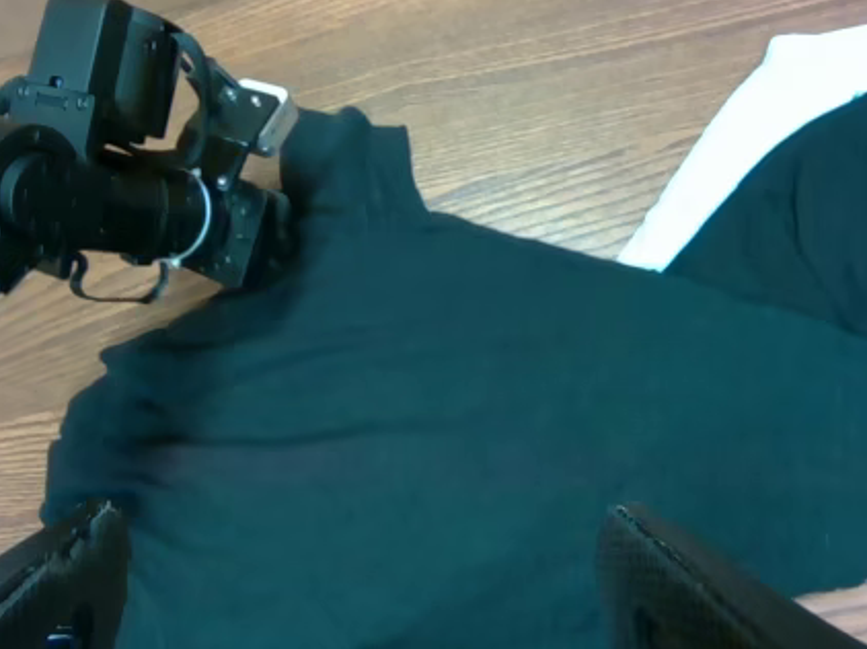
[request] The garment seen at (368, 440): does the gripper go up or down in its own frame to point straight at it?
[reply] down
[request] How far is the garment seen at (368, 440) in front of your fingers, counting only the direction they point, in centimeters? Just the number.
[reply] 30
